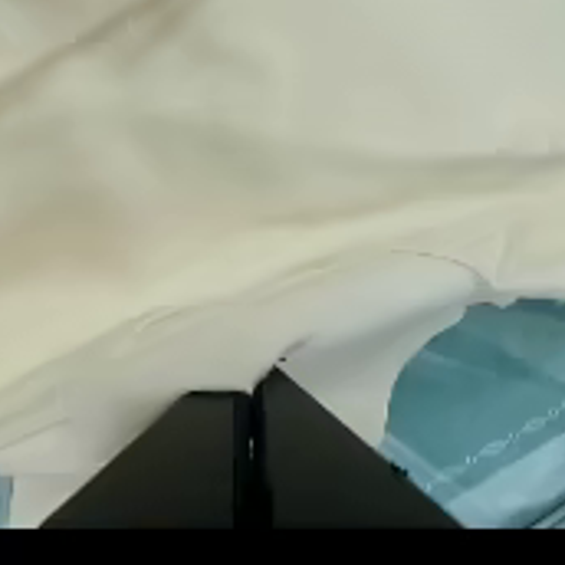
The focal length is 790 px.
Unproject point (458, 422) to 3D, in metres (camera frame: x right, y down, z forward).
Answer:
(0.090, 0.071, 0.407)

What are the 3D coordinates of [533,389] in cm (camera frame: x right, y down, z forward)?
(13.8, 5.9, 44.0)

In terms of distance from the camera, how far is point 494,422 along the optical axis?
0.43 meters

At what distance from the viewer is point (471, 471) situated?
0.43m

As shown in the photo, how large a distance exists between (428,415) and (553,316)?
0.09m

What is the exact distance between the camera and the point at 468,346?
388 mm

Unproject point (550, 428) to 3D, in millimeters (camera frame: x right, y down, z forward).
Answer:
(156, 85, 466)

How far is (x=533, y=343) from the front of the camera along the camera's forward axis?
42.3 cm

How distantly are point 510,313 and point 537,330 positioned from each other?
29 mm

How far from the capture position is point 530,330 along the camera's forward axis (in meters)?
0.42

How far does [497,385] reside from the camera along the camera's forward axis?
417 millimetres

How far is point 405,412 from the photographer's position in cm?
37.8

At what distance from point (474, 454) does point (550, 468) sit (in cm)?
8.5

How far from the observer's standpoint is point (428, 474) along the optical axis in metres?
0.41

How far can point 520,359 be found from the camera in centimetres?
42.2
